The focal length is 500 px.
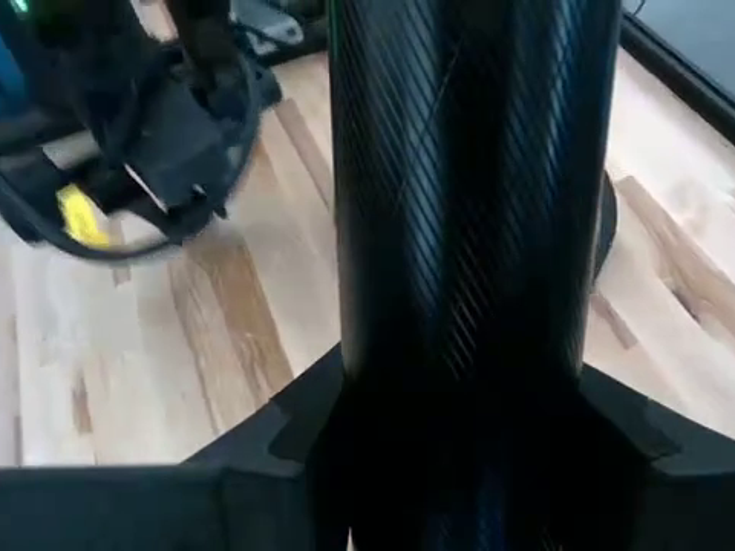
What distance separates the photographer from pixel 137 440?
33.3cm

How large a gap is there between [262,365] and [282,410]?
0.948ft

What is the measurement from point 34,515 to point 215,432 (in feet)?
1.031

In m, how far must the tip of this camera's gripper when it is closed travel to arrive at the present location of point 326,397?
0.040

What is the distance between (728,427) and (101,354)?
423 mm

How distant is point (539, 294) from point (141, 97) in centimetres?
28.4

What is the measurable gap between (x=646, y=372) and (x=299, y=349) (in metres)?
0.235

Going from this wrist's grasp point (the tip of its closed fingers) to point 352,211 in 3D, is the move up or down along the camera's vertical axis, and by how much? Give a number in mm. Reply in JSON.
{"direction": "up", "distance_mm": 28}

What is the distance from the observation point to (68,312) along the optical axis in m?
0.393

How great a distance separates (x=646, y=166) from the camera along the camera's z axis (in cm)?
40.5

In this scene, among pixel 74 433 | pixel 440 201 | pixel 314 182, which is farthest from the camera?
pixel 314 182

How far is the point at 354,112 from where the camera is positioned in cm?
6.6

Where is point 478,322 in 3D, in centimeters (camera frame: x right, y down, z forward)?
(1.5, 0.6, 6.6)

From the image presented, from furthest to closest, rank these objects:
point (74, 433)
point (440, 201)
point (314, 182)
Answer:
point (314, 182) > point (74, 433) > point (440, 201)

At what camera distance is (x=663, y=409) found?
2.75 inches

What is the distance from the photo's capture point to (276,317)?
370mm

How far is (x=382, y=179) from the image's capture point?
0.065 meters

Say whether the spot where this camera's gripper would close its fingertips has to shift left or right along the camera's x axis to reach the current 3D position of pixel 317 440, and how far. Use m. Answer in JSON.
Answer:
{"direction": "left", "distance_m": 0.023}

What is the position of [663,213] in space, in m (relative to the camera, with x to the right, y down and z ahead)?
(0.235, -0.049, 0.378)

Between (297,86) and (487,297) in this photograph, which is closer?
(487,297)

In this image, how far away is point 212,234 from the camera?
41.9 cm

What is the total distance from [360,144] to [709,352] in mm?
344

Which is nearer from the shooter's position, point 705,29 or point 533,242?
point 533,242

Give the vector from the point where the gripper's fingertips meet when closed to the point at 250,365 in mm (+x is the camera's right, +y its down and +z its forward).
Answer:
(-98, 43, 244)

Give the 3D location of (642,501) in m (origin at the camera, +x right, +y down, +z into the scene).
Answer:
(0.034, 0.028, 0.058)

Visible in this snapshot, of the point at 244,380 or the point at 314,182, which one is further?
the point at 314,182

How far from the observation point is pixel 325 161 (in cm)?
44.7
